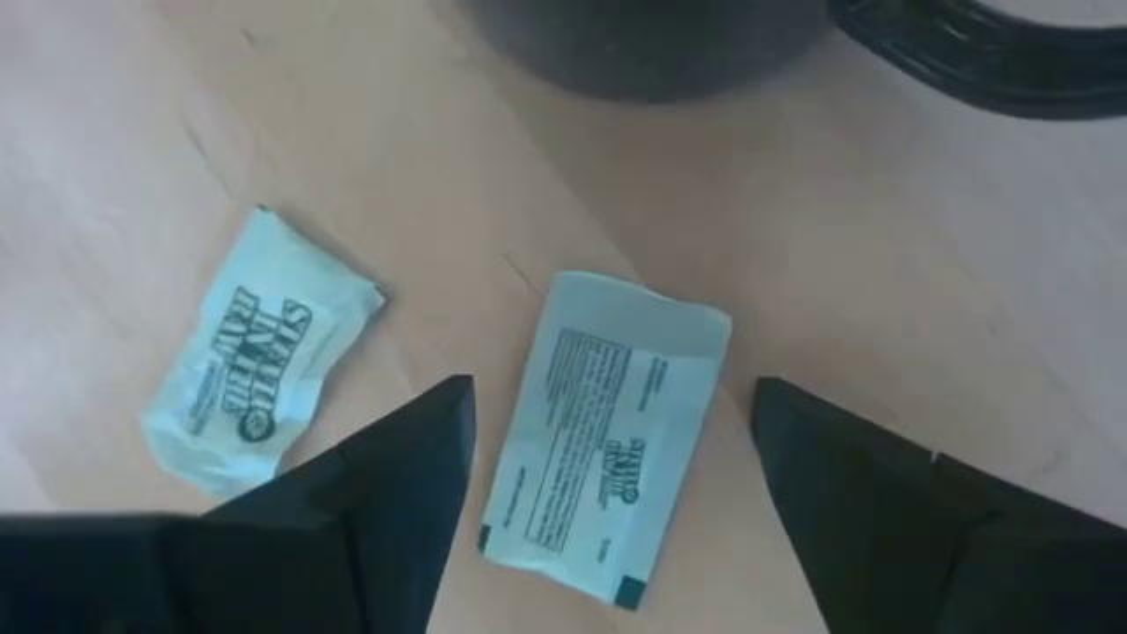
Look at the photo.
need width of the pale green packet at (631, 344)
a: 0.019 m b: 0.035 m
Answer:
b
The pale green packet at (631, 344) — real length?
a: 0.061 m b: 0.242 m c: 0.031 m d: 0.122 m
Answer:
a
